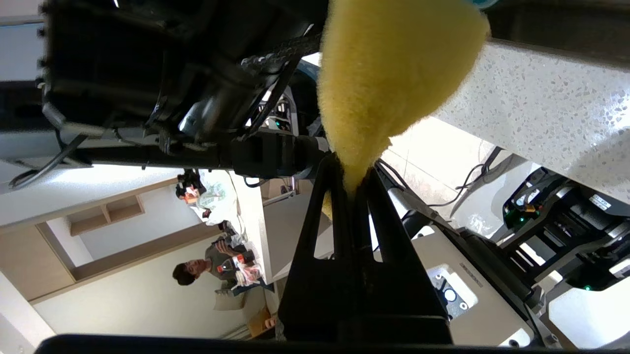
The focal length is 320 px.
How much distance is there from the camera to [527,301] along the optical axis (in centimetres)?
47.2

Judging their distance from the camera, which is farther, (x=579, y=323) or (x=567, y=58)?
(x=579, y=323)

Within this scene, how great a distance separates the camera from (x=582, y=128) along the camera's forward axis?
0.263 meters

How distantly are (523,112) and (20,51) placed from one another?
6.029ft

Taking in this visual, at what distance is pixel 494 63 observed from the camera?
0.312m

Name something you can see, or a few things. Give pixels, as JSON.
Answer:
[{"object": "squashed sponge", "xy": [389, 73]}]

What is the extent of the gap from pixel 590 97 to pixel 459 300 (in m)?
0.293

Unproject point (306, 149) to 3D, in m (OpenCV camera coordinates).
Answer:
(-0.016, -0.053, 0.578)

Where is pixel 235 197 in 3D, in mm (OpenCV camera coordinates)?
(-456, 107, 1790)

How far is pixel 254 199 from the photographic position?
1.515 metres

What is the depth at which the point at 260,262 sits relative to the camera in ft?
5.713

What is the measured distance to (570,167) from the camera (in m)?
0.281

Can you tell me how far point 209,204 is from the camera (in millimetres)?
1849

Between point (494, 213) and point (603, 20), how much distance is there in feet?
2.706

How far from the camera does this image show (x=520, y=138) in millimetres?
313

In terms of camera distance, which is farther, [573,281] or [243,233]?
[243,233]

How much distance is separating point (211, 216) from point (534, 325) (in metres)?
1.725

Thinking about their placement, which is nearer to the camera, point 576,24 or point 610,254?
point 576,24
